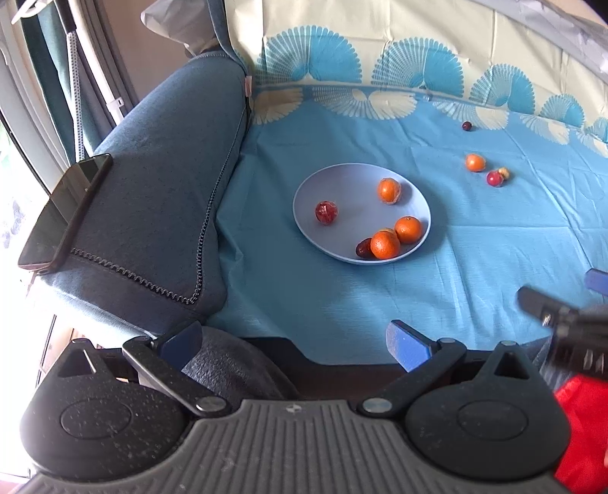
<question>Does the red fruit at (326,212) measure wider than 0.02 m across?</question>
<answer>yes</answer>
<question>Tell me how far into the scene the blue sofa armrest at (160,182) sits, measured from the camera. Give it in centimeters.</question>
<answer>29 cm</answer>
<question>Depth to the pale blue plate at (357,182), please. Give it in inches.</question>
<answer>17 in</answer>
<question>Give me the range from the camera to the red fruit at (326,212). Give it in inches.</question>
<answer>15 in</answer>
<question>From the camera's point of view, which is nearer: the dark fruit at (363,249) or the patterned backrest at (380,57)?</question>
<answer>the dark fruit</answer>
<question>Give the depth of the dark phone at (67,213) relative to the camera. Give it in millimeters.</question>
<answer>216 mm</answer>
